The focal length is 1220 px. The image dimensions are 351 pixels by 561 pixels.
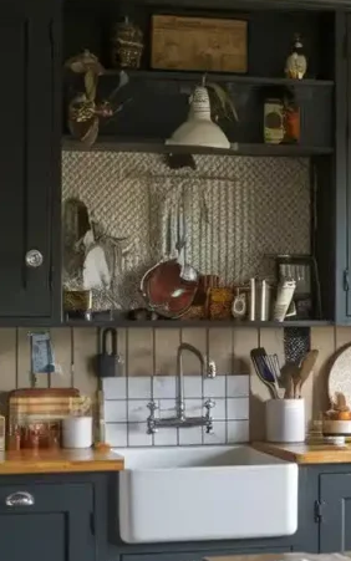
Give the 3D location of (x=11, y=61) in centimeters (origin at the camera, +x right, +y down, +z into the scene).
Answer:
(-55, -73, 422)

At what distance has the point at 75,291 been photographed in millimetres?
4481

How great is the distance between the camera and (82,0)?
4483 millimetres

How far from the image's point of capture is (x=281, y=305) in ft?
14.9

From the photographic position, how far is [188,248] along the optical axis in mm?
4674

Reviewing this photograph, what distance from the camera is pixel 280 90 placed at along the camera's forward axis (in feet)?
15.1

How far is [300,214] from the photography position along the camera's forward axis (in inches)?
188

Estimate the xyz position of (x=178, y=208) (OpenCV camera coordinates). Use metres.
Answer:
(0.01, -0.27, 4.69)

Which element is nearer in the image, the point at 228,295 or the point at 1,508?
the point at 1,508

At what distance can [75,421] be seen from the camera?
4.32 meters

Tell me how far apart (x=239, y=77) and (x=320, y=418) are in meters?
1.34

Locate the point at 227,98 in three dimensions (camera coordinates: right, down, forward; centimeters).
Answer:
(19, -66, 456)

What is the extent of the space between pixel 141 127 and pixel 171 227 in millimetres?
403

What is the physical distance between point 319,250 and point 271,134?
1.59 feet

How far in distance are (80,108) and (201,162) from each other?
0.58 metres

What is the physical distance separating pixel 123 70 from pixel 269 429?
1416 millimetres

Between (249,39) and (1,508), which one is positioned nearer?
(1,508)

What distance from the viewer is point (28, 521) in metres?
3.91

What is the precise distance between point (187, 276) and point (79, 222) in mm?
448

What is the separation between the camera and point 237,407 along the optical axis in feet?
15.4
